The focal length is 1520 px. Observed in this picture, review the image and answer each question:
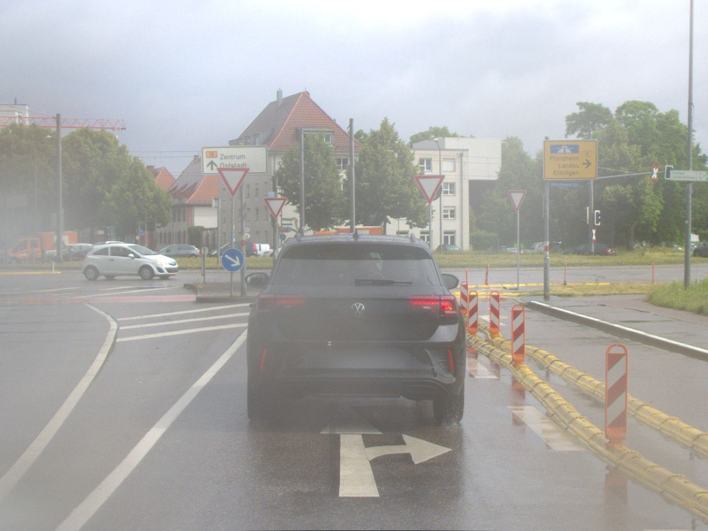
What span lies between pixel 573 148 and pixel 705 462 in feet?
106

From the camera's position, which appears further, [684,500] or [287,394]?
[287,394]

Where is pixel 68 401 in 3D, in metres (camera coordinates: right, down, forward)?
(-2.75, 1.30, 14.64)

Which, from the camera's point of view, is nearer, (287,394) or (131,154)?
(287,394)

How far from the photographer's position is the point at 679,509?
900 centimetres

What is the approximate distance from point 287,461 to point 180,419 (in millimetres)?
1421

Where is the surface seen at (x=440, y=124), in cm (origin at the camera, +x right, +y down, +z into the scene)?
(243, -392, 4241)

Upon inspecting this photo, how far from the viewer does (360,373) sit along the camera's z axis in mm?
11568

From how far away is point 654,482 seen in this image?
9.87 meters

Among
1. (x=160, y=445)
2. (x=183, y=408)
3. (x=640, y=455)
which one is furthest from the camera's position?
(x=183, y=408)

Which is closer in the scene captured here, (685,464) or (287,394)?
(685,464)

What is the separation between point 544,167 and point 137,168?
1126 cm

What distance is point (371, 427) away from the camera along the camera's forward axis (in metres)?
11.8

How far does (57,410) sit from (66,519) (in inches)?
214

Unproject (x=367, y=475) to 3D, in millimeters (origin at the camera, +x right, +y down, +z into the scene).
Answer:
(88, 1351, 9836)

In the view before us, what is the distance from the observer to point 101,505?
867cm

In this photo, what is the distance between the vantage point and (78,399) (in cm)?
1460

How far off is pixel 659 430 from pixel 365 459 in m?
3.35

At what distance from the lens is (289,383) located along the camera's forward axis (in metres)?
11.6

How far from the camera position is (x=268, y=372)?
38.5 feet

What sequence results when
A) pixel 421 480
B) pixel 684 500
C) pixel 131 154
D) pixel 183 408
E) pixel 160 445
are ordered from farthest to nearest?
1. pixel 131 154
2. pixel 183 408
3. pixel 160 445
4. pixel 421 480
5. pixel 684 500

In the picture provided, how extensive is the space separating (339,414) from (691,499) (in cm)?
355

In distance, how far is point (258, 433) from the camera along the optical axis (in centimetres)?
1162
